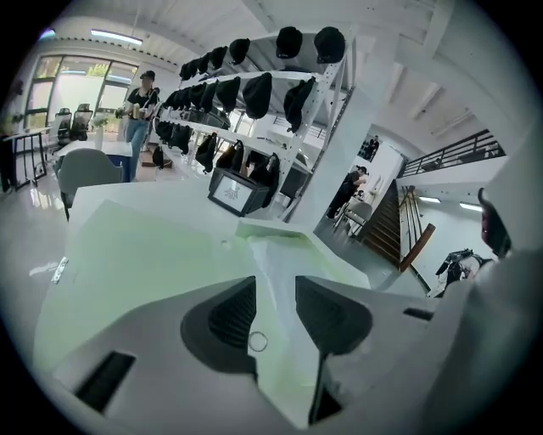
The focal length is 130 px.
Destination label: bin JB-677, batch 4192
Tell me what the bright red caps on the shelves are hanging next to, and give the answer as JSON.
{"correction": "The cap-like items on the shelves are black, not bright red", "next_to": "a white pillar"}
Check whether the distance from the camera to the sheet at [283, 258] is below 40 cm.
Yes.
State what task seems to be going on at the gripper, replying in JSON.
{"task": "unclear, but the open gripper is held over a small ring-shaped object on the work surface, perhaps to pick it up"}
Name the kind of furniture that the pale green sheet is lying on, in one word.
Table
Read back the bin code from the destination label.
Bin JB-677
